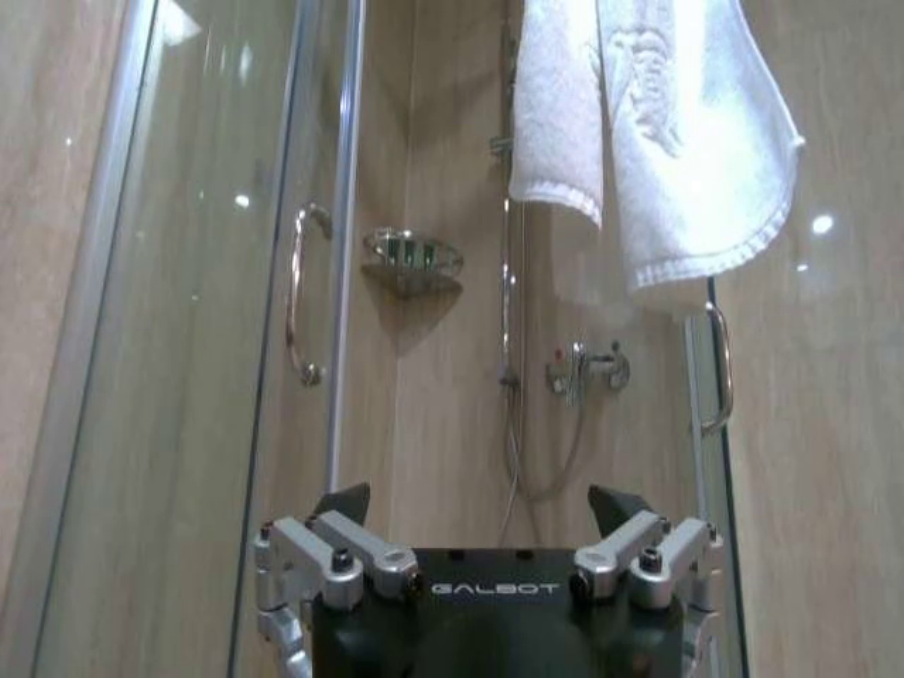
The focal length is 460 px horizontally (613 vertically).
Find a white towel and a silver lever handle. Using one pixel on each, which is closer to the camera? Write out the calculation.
White towel: pixel (557, 163), depth ≈ 42.7 cm
Silver lever handle: pixel (308, 370), depth ≈ 47.2 cm
Compare the depths: 42.7 < 47.2
Answer: white towel
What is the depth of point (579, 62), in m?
0.46
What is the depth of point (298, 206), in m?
0.51
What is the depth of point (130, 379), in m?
0.57
